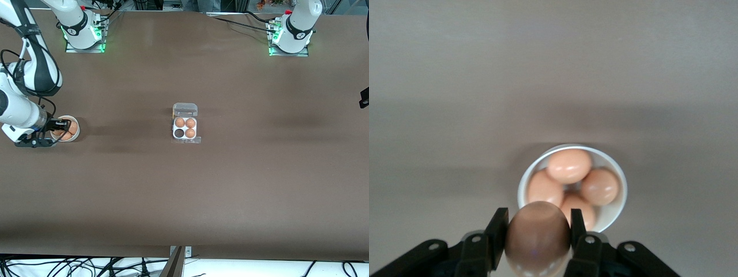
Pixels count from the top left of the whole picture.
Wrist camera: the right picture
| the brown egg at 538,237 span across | 4cm |
